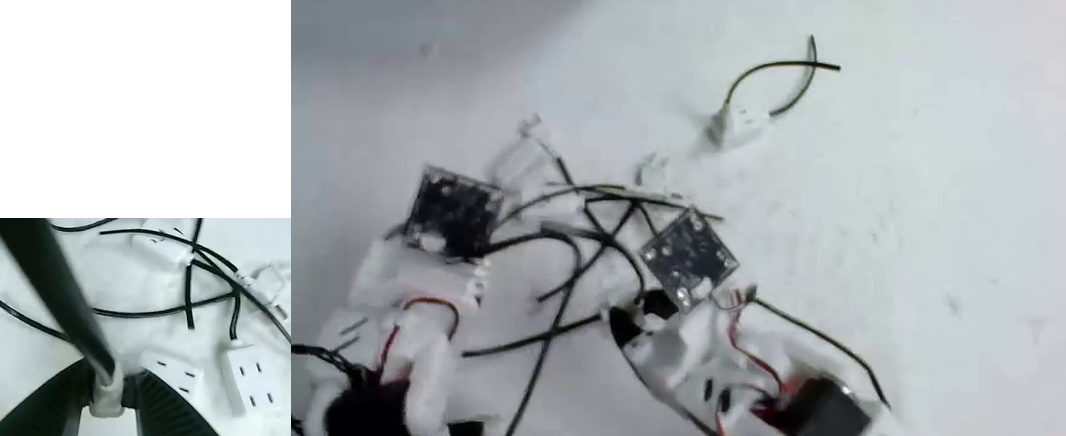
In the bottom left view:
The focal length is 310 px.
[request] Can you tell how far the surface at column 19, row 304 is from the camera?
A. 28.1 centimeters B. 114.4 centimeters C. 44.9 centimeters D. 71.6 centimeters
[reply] A. 28.1 centimeters
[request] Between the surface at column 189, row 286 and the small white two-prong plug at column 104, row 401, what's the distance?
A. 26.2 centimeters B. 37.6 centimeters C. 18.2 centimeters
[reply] C. 18.2 centimeters
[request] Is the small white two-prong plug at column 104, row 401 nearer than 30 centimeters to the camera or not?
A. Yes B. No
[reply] A. Yes
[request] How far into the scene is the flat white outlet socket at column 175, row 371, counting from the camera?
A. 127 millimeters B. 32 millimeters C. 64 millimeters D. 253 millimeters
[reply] D. 253 millimeters
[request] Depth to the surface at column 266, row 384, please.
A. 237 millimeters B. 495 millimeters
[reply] A. 237 millimeters
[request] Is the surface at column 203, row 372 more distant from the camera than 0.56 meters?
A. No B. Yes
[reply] A. No
